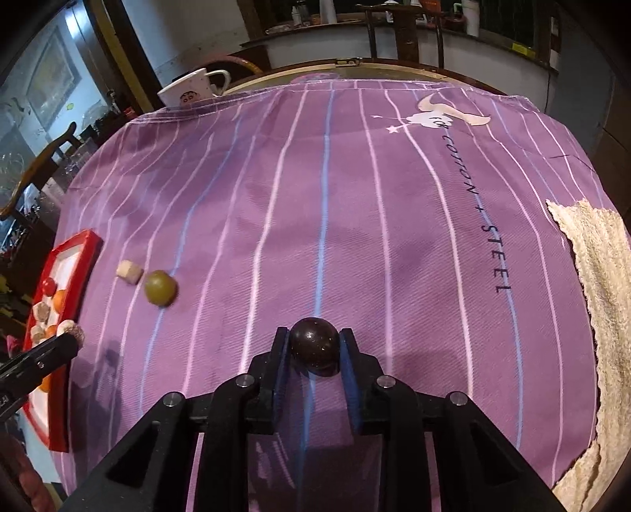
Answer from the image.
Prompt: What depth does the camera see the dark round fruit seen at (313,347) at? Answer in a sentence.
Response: The range from the camera to the dark round fruit seen at (313,347) is 4 inches.

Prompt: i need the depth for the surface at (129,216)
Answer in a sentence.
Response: The picture puts the surface at (129,216) at a depth of 9 inches.

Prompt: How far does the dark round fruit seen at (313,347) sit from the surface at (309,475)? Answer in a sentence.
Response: As the crow flies, the surface at (309,475) to the dark round fruit seen at (313,347) is 3 inches.

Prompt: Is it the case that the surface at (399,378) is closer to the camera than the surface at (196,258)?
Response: yes

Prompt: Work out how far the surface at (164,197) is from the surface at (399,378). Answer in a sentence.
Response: The estimated distance from the surface at (399,378) to the surface at (164,197) is 12 inches.

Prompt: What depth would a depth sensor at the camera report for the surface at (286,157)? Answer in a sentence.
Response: The surface at (286,157) lies at roughly 8 inches from the camera.

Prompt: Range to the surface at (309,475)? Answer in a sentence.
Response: In camera coordinates, the surface at (309,475) has a depth of 4 inches.

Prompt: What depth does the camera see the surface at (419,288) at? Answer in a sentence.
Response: The distance from the camera to the surface at (419,288) comes out to 5 inches.

